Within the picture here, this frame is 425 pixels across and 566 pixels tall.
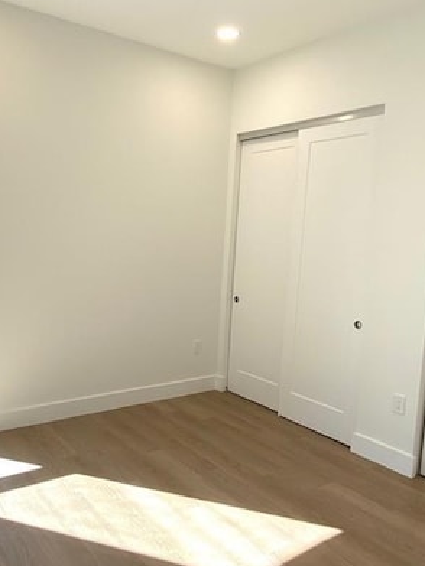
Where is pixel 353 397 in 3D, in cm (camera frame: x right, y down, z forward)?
(95, 79, 347)

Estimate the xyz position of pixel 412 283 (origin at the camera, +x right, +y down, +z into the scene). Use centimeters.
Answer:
(119, 1, 310)

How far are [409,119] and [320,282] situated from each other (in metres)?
1.21

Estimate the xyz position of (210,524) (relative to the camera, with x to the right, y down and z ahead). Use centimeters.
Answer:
(-2, 119, 244)

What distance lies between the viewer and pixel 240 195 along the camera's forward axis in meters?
4.37

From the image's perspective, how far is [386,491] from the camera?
9.53 feet

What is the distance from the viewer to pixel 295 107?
377 centimetres

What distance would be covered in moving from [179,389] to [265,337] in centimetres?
87

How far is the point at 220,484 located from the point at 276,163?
247 cm

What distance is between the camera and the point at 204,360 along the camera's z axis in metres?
4.47

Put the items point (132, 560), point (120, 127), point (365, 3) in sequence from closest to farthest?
point (132, 560)
point (365, 3)
point (120, 127)

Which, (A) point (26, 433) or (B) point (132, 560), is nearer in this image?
(B) point (132, 560)

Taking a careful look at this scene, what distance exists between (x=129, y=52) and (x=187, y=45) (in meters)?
0.43

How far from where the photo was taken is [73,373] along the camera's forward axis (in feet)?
11.9

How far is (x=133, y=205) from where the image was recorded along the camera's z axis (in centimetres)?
382

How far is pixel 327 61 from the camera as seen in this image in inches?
140

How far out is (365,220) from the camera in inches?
135

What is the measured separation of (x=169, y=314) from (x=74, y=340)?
0.87 metres

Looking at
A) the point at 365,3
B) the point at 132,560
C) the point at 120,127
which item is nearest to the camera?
the point at 132,560

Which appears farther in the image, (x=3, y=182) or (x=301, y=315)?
(x=301, y=315)

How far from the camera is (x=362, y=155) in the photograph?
3431 millimetres

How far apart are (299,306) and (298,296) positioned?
78 mm

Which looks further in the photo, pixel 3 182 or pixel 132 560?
pixel 3 182
